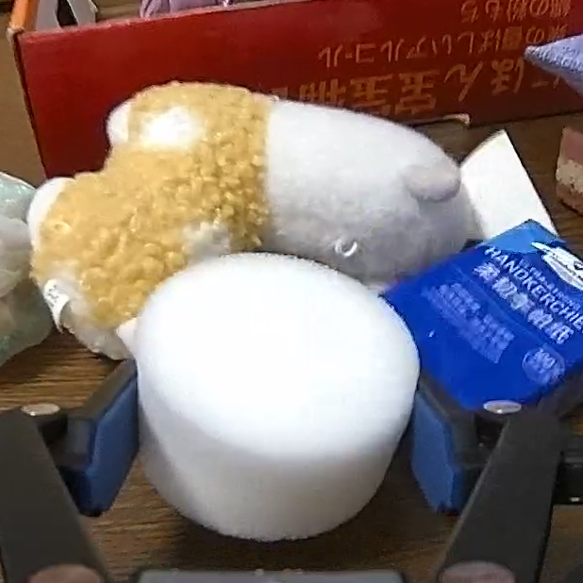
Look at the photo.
Question: Can you tell how far the red box at (x=339, y=19) is from the camera? Measure in centimeters. Tell me briefly.
Answer: Somewhere near 27.0cm.

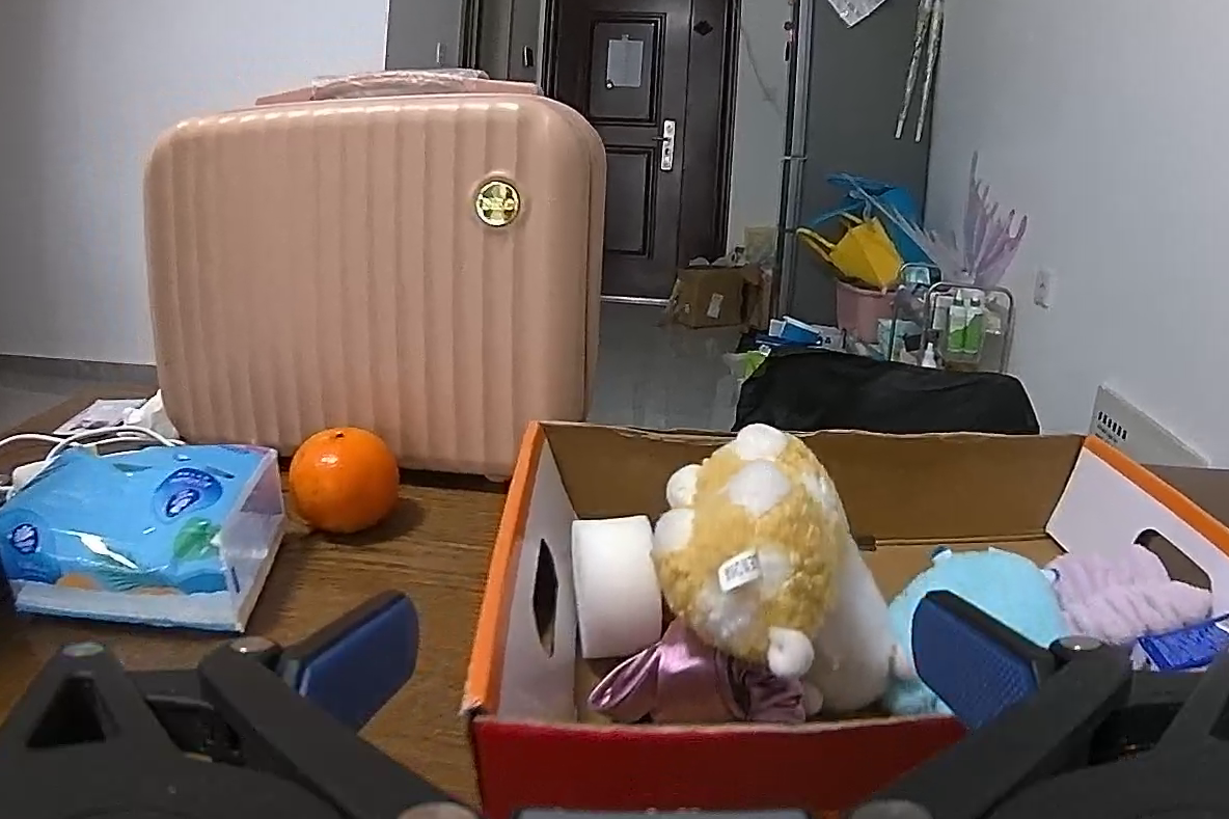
Question: Can you tell how far the blue tissue pack at (x=162, y=536) is from the camera? Measure in centimeters. Tell me briefly.
Answer: Somewhere near 28.9cm.

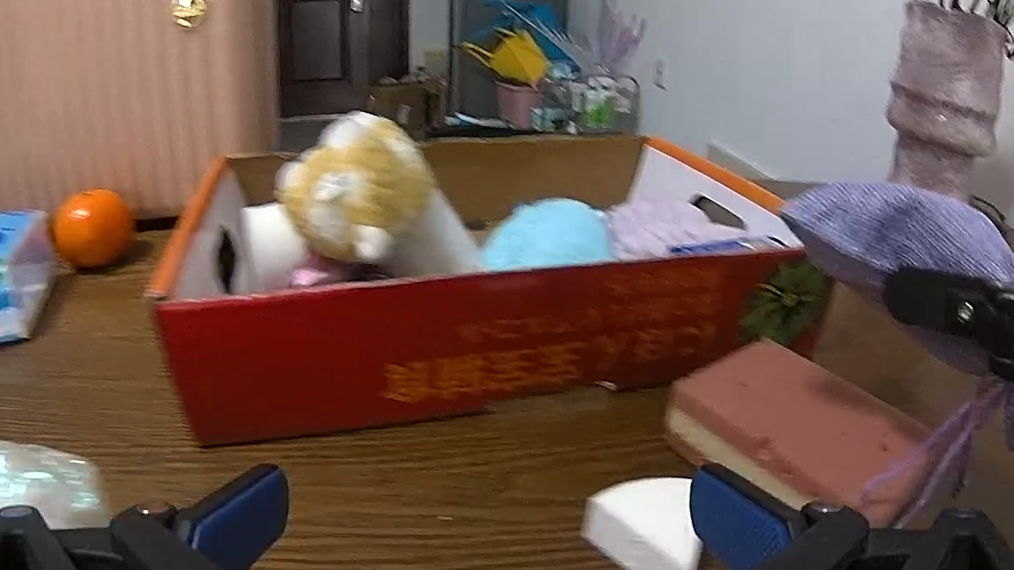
Question: Can you tell how far the yellow-and-white plush toy at (x=352, y=194) is from the camera? Measure in centimeters. Tell me briefly.
Answer: Somewhere near 24.4cm.

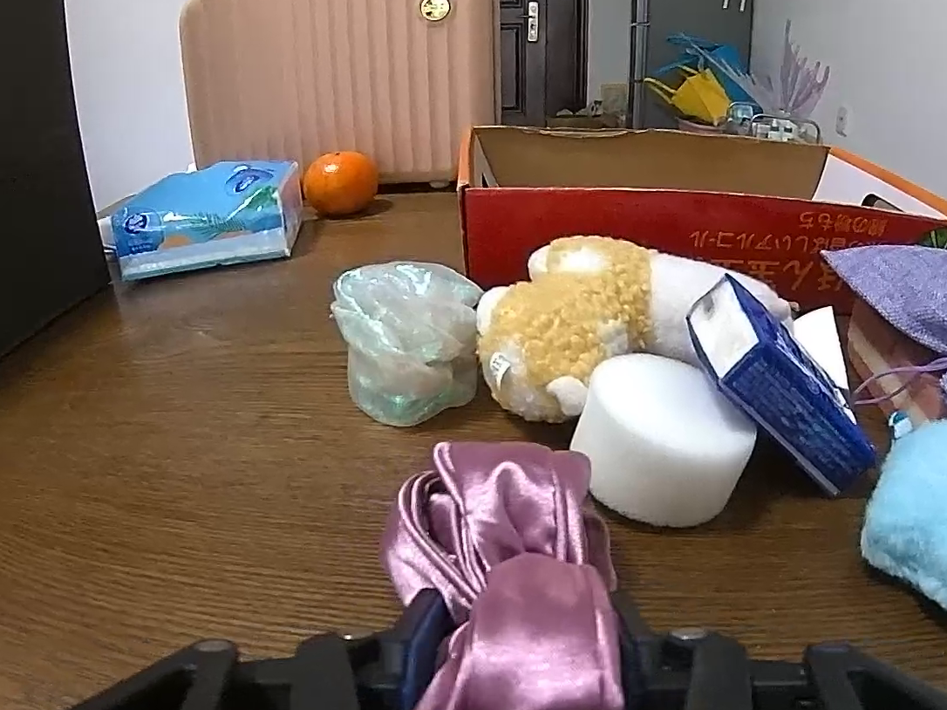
Question: Can you tell how far the cardboard box at (x=739, y=203) is from the camera? Measure in centimeters. Tell me briefly.
Answer: Somewhere near 31.0cm.

